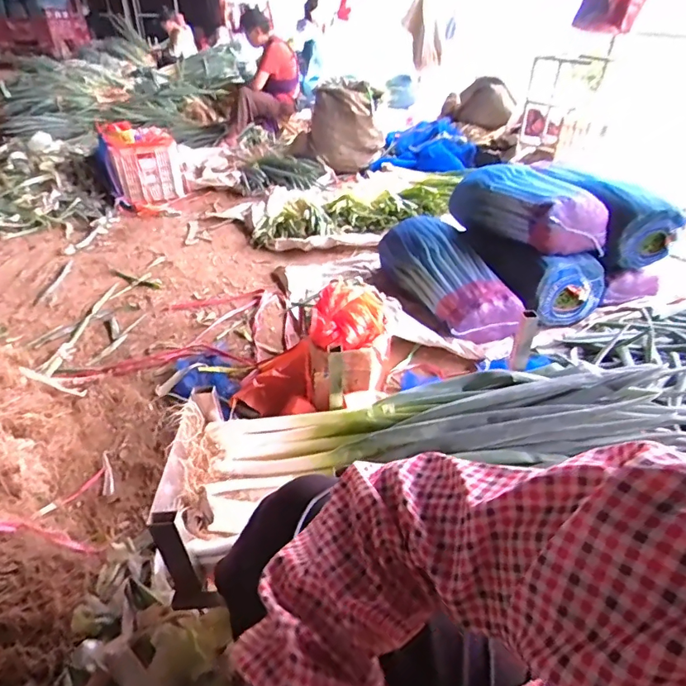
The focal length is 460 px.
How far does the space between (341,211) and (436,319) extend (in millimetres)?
995

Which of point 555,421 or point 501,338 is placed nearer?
point 555,421

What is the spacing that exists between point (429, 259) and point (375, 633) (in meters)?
1.518

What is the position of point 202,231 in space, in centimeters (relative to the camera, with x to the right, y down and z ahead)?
(-71.3, -56.5, 236.2)

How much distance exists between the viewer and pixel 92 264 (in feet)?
6.736

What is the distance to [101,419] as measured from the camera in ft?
4.158

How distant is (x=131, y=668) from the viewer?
0.709m

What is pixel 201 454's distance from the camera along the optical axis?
2.654 ft

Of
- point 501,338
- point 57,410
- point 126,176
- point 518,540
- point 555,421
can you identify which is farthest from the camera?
point 126,176

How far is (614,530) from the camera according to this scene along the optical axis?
199 mm

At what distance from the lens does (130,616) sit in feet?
2.675

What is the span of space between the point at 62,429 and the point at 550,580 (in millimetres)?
1304

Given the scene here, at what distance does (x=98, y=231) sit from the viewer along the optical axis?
2350 mm

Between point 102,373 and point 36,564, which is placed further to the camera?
point 102,373

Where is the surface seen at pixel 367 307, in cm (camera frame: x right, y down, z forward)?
(6.2, -9.2, 118.4)

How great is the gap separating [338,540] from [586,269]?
1.698m

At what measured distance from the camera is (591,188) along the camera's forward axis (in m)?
1.728

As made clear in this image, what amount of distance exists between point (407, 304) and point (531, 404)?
102.4 cm

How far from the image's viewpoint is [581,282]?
167.1cm

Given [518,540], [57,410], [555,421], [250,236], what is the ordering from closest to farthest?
[518,540]
[555,421]
[57,410]
[250,236]

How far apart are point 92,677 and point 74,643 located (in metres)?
0.117

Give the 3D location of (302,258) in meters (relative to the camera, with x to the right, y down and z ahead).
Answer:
(-0.181, -0.383, 2.098)
